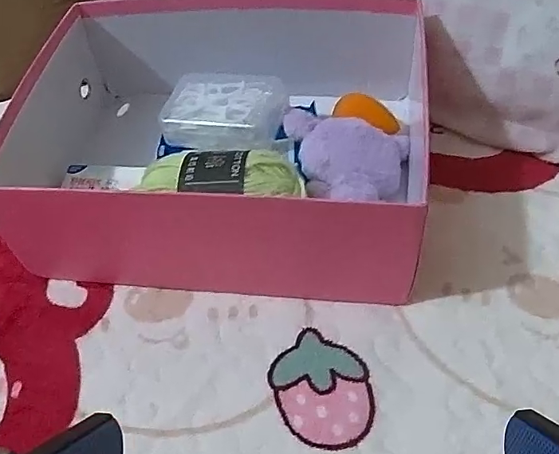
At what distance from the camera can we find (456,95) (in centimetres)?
45.1

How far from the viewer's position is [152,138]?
0.496 m

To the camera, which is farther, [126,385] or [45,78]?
[45,78]

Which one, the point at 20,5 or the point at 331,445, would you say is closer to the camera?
the point at 331,445

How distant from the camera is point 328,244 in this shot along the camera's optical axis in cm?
33.8

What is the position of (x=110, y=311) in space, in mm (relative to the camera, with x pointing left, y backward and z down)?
(119, -402, 57)

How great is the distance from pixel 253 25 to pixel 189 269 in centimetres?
20.4

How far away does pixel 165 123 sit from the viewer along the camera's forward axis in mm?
445

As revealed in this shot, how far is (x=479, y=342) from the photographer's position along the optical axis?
0.360 meters

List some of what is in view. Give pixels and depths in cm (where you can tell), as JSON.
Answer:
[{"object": "pink box", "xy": [203, 241], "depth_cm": 35.4}, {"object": "small white packet", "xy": [92, 178]}, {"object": "clear plastic case", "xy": [223, 102]}, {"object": "green yarn ball", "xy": [223, 174], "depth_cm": 36.6}, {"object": "purple plush toy", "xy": [355, 158], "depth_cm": 41.0}]

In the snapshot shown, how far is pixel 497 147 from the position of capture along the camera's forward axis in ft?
1.519

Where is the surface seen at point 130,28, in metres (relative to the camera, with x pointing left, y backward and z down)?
(0.125, -0.470, -0.168)

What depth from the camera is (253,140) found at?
0.431 meters

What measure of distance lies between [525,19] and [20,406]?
455 millimetres

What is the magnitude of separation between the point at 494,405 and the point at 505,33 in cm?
27.2

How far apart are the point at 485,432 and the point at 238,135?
0.264m

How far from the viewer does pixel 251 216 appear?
0.326m

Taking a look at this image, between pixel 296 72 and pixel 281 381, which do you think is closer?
pixel 281 381
